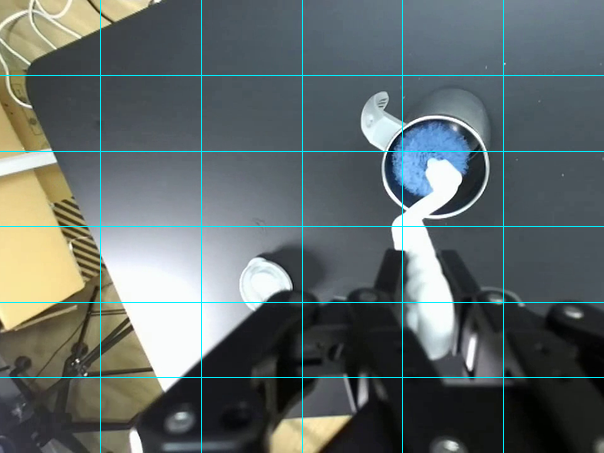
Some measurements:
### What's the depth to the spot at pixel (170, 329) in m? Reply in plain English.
The camera is separated from the spot at pixel (170, 329) by 0.841 meters.

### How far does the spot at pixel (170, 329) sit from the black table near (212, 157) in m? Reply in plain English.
The vector from the black table near (212, 157) to the spot at pixel (170, 329) has a length of 0.336 meters.

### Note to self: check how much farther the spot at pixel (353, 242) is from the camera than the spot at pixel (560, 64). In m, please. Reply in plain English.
The additional distance from the camera to the spot at pixel (353, 242), beyond the spot at pixel (560, 64), is 0.161 meters.

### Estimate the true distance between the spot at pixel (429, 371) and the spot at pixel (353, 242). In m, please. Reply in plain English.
distance from the spot at pixel (429, 371) to the spot at pixel (353, 242) is roughly 0.578 meters

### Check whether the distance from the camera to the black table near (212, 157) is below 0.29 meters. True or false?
false

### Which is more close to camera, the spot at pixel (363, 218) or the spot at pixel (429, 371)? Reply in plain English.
When the spot at pixel (363, 218) and the spot at pixel (429, 371) are compared by distance to the camera, the closer is the spot at pixel (429, 371).

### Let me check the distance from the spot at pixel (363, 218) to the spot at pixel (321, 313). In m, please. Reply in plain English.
Between the spot at pixel (363, 218) and the spot at pixel (321, 313), the distance is 0.535 meters.

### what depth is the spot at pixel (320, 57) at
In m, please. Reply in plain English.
From where the picture was taken, the spot at pixel (320, 57) is about 0.591 meters away.

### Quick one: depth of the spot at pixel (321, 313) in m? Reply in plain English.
The spot at pixel (321, 313) sits 0.118 meters from the camera.

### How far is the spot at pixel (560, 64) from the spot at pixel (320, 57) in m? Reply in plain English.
The straight-line distance between the spot at pixel (560, 64) and the spot at pixel (320, 57) is 0.283 meters.

